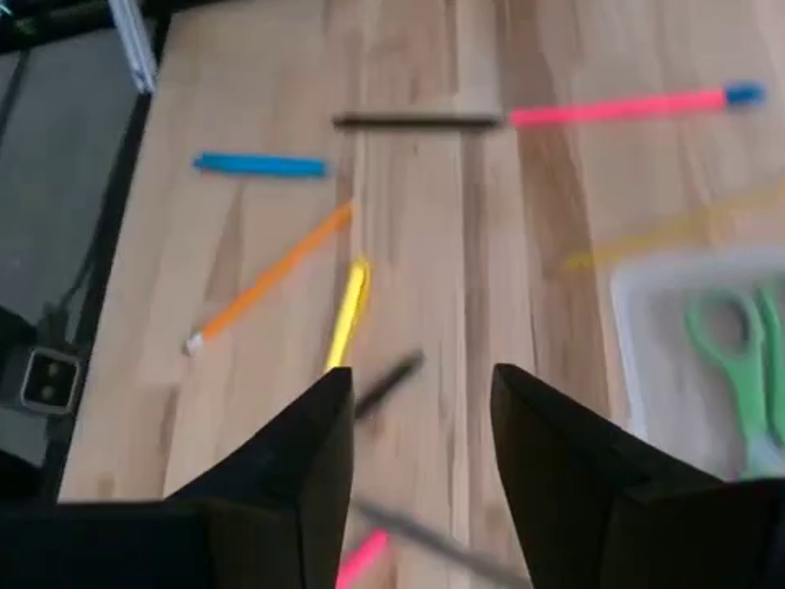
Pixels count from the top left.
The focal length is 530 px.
[INFO] sideways and up-down gripper shift to the pink marker at (743, 92): right 251 millimeters; up 60 millimeters
[INFO] L/R of the yellow pen at (354, 300) w.r.t. gripper: left
[INFO] pre-approach gripper alignment for the scissors: right 212 millimeters; down 94 millimeters
